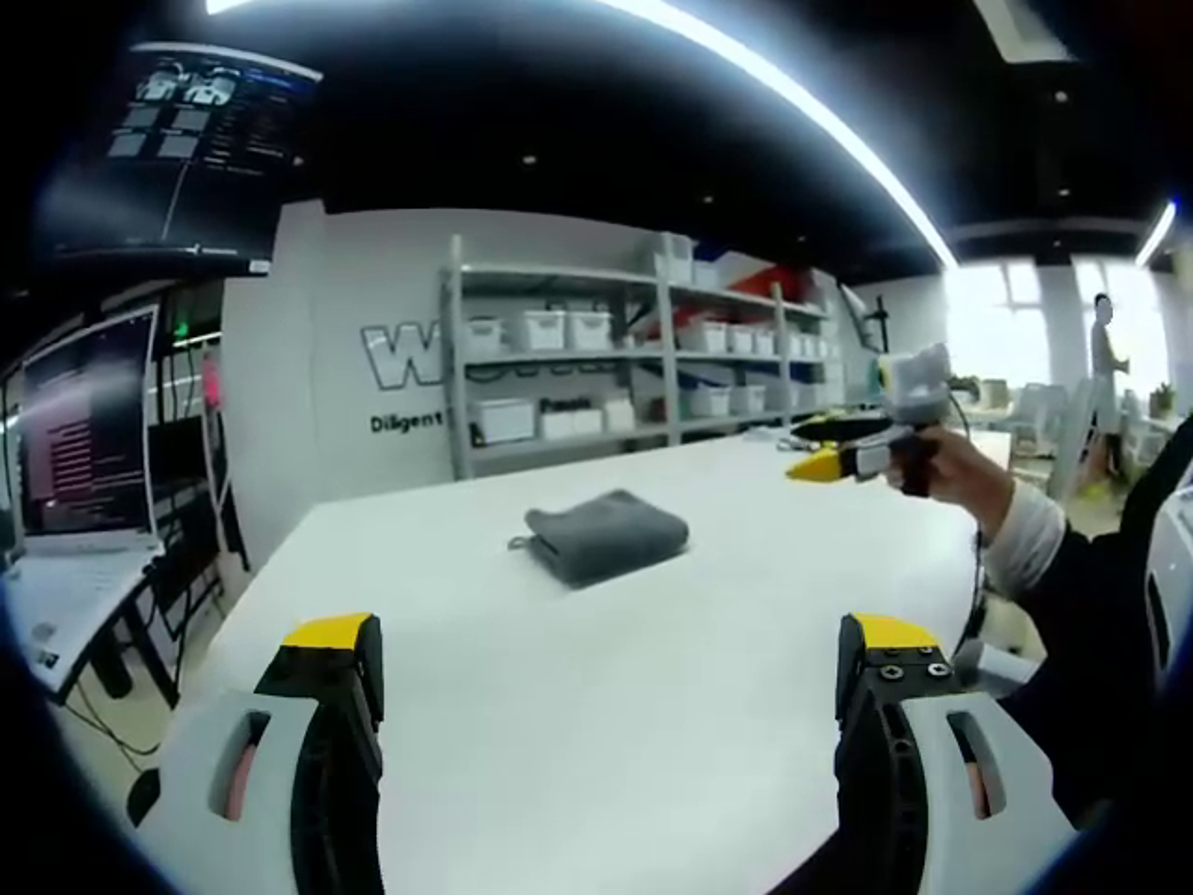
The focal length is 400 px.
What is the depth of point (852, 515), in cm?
57.7
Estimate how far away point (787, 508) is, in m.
0.663
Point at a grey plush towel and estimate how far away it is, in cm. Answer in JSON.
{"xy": [610, 536], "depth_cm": 47.8}
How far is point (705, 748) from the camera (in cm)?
19.4
